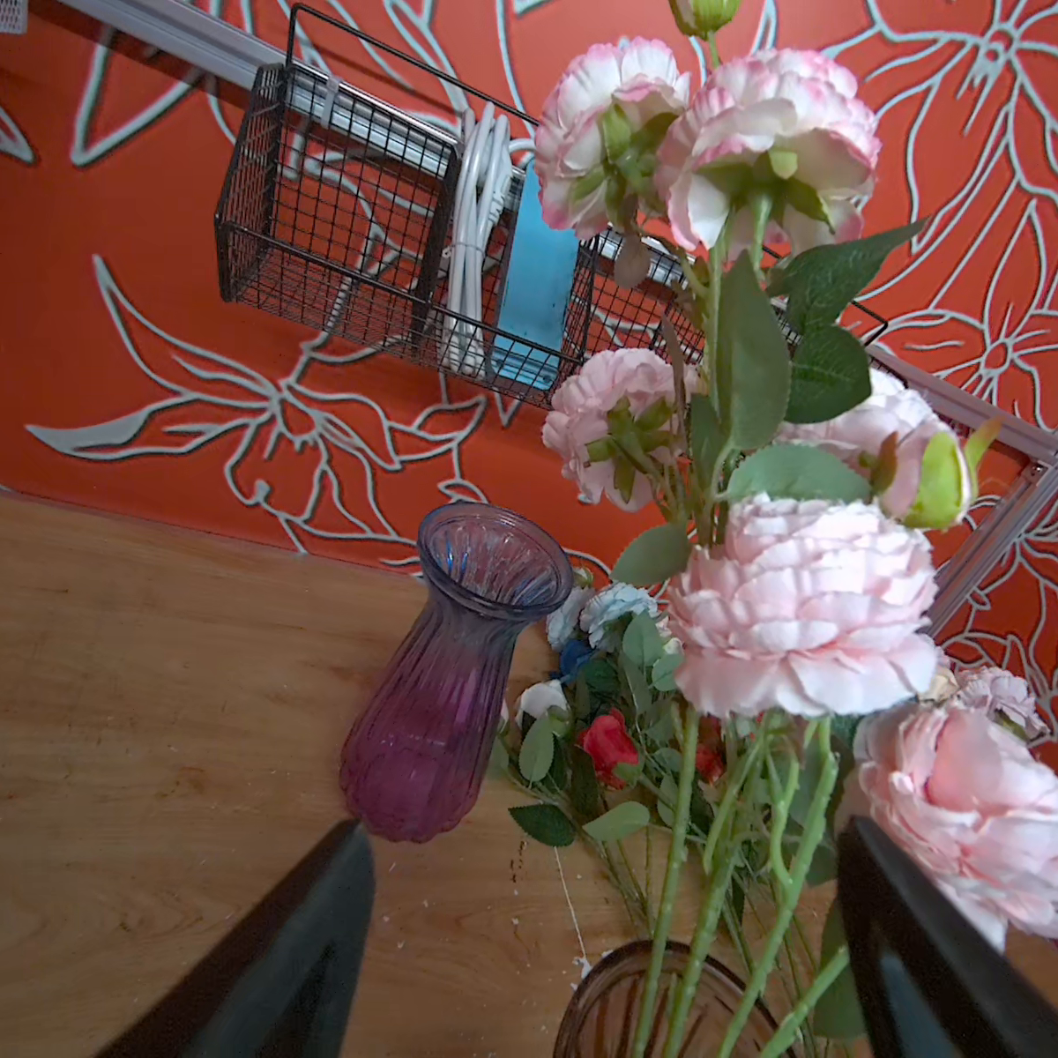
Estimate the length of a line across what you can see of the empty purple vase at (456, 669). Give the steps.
Actual size ≈ 23.2 cm
Opposite edges: (395, 841), (513, 512)
Size in pixels = sqrt((513 - 395)^2 + (841 - 512)^2) = 350 px
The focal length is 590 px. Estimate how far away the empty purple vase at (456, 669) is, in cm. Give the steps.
Distance = focal length * actual size / size in pixels = 590 * 23.2 / 350 = 39.1 cm
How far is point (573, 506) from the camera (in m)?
0.69
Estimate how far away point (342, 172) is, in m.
0.47
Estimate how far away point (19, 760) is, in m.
0.37
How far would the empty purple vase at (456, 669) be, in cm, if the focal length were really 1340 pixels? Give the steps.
Distance = focal length * actual size / size in pixels = 1340 * 23.2 / 350 = 88.8 cm
